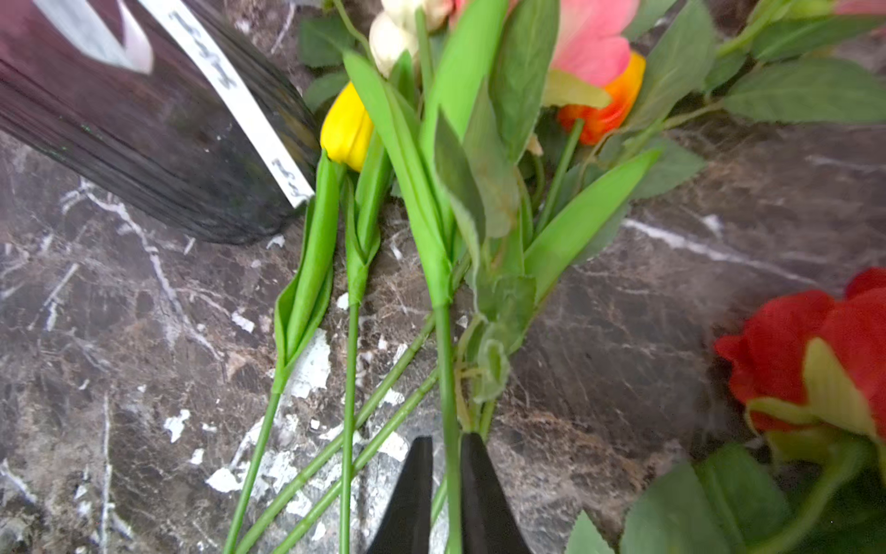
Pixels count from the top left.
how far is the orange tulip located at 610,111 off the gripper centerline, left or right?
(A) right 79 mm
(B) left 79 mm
A
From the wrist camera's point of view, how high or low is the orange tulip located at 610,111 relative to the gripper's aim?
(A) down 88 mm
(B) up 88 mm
B
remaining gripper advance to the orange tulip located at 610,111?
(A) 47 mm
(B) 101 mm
B
